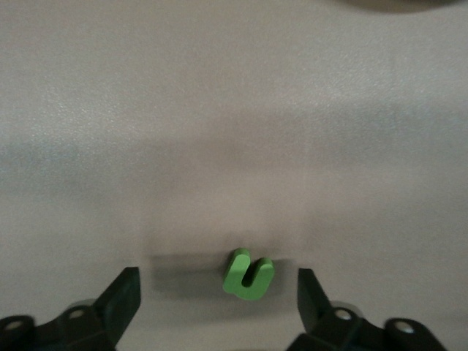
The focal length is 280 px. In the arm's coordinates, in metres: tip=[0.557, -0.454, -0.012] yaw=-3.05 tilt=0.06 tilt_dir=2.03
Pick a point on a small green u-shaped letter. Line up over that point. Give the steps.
Small green u-shaped letter: pixel (249, 274)
Where the gripper would land: (218, 285)
Gap right in the image ≈ 0.018 m
Gap up in the image ≈ 0.009 m
Image right, in the arm's axes = (cos(yaw), sin(yaw)) = (cos(-3.05), sin(-3.05)) = (-0.996, -0.091)
Image up, in the arm's axes = (-sin(yaw), cos(yaw)) = (0.091, -0.996)
Move = gap right × image right + gap up × image up = 0.018 × (-0.996, -0.091) + 0.009 × (0.091, -0.996) = (-0.017, -0.011) m
New position = tip + move = (0.557, -0.454) + (-0.017, -0.011) = (0.540, -0.465) m
Distance to move = √((-0.017)² + (-0.011)²) = 0.02025 m
Lined up already (within 0.02 m)? 0.02025 ≥ 0.02, so no
